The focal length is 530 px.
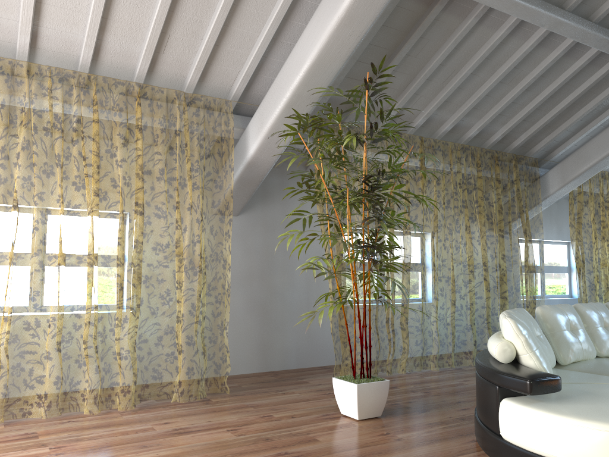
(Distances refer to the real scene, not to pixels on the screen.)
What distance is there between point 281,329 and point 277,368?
0.41 meters

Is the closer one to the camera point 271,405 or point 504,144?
point 271,405

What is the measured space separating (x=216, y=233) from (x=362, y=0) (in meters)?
7.55

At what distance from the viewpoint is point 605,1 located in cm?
490

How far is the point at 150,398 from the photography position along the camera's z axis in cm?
965

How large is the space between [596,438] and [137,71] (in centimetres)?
394

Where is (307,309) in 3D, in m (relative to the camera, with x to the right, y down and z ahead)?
(0.04, 0.92, 5.95)

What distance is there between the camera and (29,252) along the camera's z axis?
35.2 ft

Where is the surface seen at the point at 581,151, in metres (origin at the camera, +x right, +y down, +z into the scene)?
(3.49, -0.97, 6.63)

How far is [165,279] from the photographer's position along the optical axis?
34.3 feet

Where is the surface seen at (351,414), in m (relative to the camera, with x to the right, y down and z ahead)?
(0.33, 1.32, 3.74)

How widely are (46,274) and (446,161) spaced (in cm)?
830

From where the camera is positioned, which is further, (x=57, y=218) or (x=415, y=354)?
(x=57, y=218)

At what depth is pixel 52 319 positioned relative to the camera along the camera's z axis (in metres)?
10.2

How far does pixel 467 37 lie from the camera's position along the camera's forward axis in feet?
16.1

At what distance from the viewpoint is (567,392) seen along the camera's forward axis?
2.85m

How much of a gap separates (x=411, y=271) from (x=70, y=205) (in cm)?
703

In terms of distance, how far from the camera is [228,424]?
11.8 ft

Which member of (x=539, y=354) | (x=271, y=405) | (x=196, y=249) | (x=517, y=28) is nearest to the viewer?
(x=539, y=354)

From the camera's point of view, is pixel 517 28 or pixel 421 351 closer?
pixel 517 28

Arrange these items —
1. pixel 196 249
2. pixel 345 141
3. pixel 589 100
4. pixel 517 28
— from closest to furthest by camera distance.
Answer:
pixel 345 141 → pixel 517 28 → pixel 589 100 → pixel 196 249

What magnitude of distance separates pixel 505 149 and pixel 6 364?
9.68 m

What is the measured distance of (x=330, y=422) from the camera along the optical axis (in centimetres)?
365
